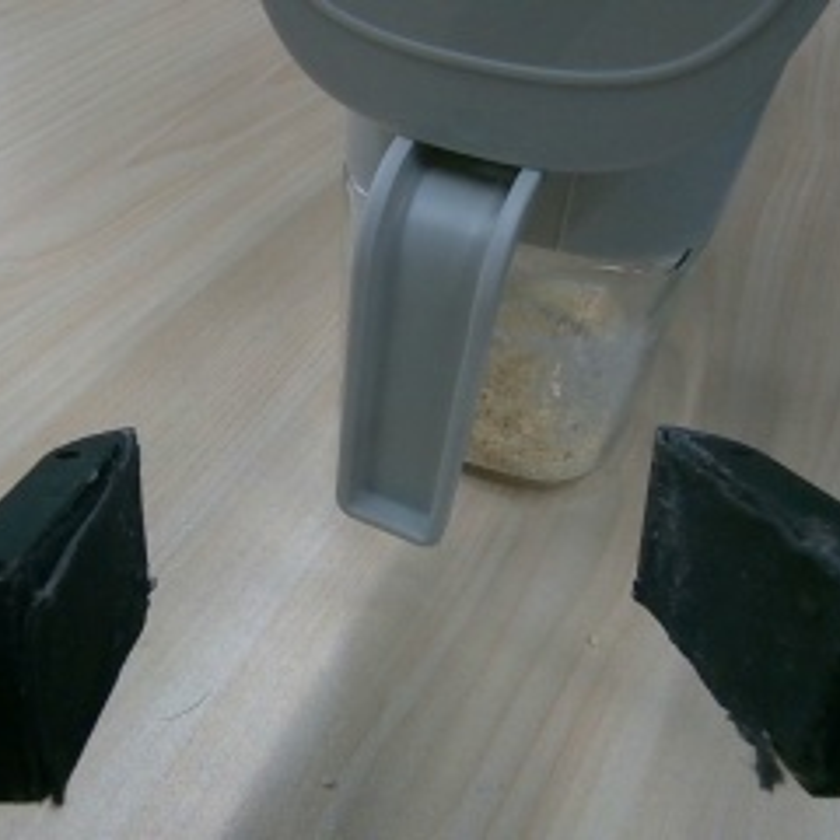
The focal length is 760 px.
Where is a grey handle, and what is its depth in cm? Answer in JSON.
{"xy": [446, 201], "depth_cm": 11.1}
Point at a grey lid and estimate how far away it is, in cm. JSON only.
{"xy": [565, 85], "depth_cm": 9.5}
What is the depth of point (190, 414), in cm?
19.9
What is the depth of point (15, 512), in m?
0.075
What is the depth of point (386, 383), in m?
0.128
